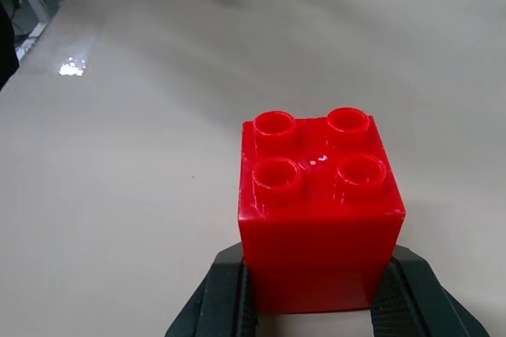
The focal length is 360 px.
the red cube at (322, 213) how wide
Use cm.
About 3.1 centimetres
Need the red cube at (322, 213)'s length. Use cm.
About 4.7 centimetres
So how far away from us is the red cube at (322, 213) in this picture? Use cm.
About 6.7 centimetres
